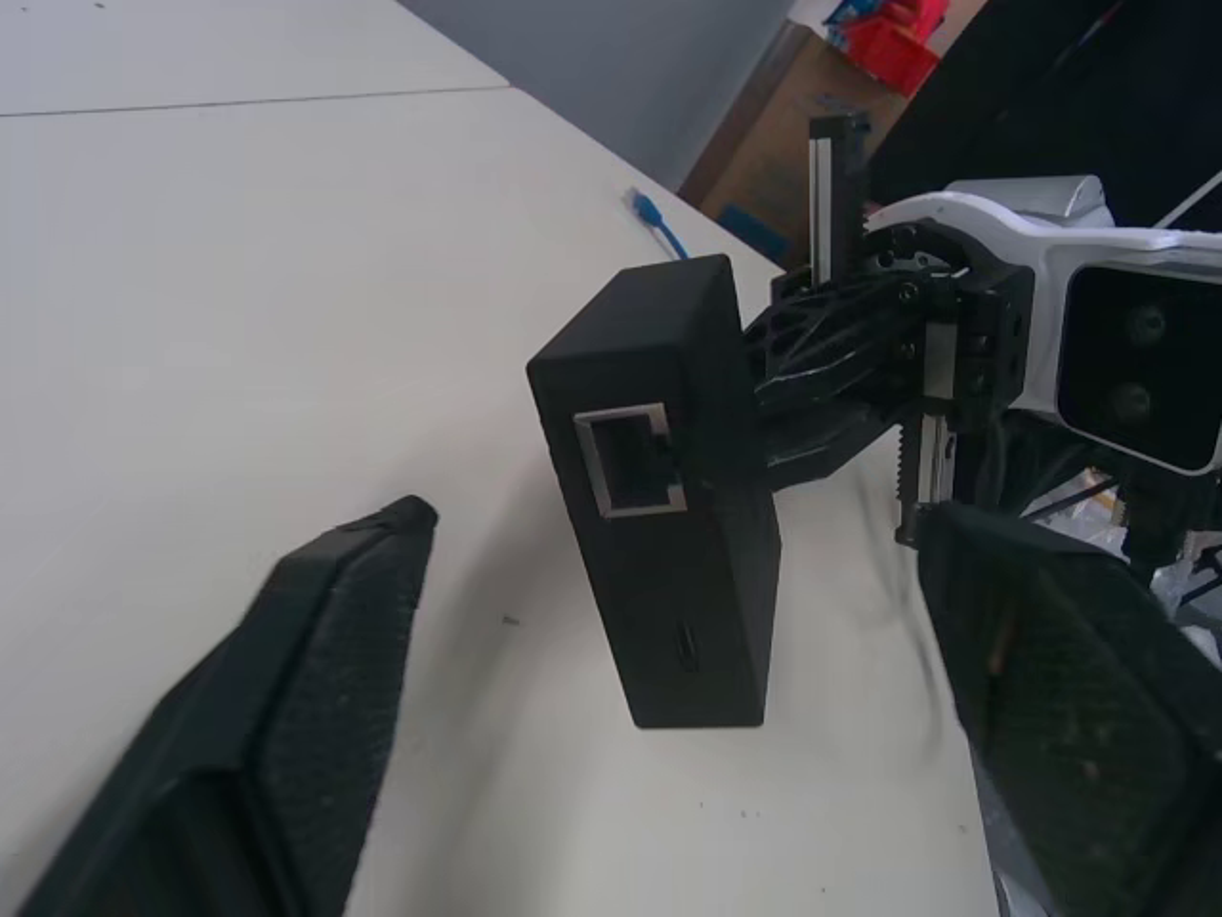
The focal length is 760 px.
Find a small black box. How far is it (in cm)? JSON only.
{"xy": [642, 383], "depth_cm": 9.3}
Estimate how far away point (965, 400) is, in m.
0.162
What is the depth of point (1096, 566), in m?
0.073
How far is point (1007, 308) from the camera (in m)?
0.157
